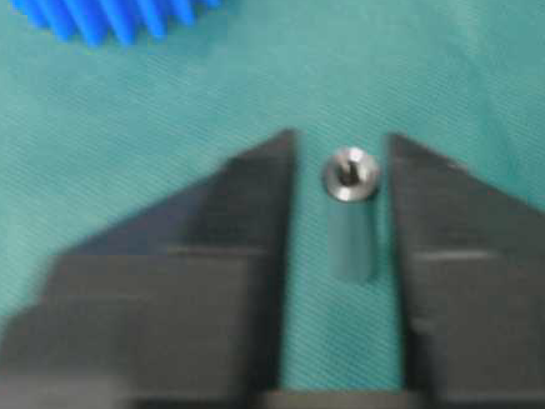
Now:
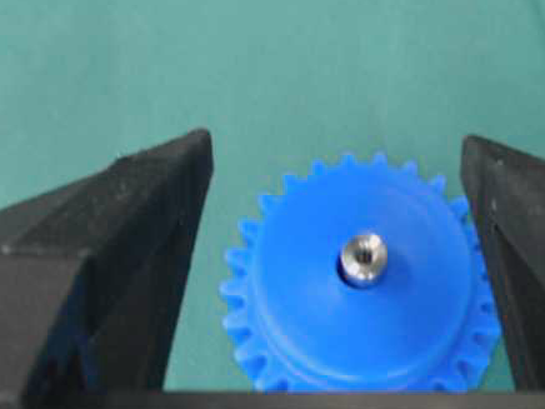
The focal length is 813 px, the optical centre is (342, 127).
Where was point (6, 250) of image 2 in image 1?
on the gripper
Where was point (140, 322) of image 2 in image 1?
on the gripper
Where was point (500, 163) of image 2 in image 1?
on the gripper
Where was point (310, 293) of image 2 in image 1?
out of view
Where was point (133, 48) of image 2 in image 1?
out of view
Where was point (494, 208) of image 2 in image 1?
on the gripper
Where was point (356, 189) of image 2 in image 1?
out of view
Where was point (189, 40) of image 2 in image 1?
out of view
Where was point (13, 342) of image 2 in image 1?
on the gripper
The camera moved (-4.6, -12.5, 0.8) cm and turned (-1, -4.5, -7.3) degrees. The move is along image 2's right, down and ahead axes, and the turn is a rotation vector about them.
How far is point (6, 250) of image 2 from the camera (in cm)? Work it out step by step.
Match in image 1: it moves with the camera, so can't triangulate
Depth ≈ 9.3 cm
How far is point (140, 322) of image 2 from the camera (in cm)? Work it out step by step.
Match in image 1: it moves with the camera, so can't triangulate
Depth ≈ 12.2 cm
